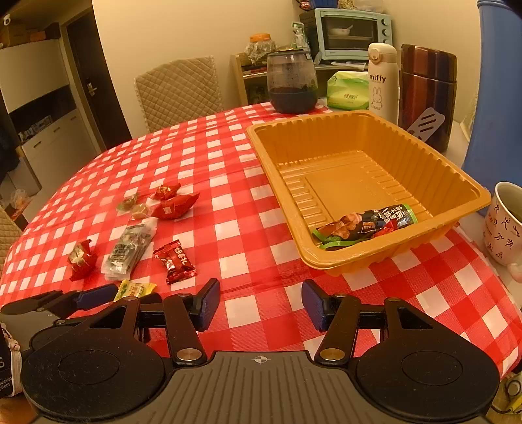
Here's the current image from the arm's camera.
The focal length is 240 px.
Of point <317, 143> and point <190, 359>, point <190, 359> is higher.
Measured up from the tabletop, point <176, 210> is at 17 mm.
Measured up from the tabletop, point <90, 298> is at 36 mm.
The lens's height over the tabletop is 189 mm.
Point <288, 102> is 32 mm above the tabletop.
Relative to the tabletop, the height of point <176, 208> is 19 mm.
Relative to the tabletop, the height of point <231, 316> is 0 mm.
